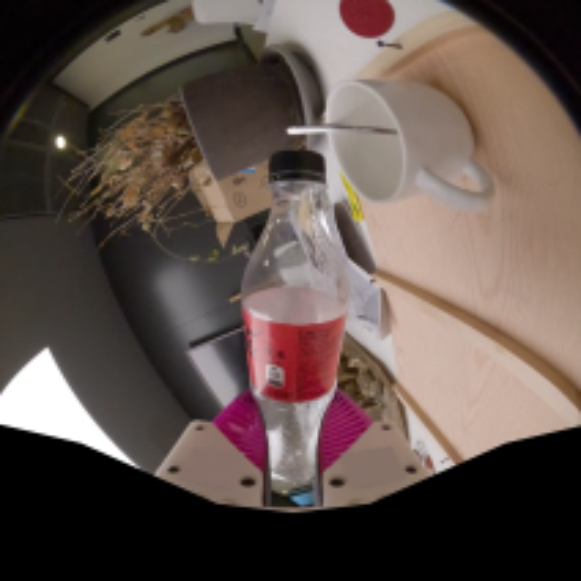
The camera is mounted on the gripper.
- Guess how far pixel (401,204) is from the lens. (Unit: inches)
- 9.7 in
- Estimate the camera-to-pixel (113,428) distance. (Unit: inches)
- 51.3 in
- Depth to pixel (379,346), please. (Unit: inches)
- 20.9 in
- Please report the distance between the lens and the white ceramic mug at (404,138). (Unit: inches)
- 3.5 in
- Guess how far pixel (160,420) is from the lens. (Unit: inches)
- 81.7 in
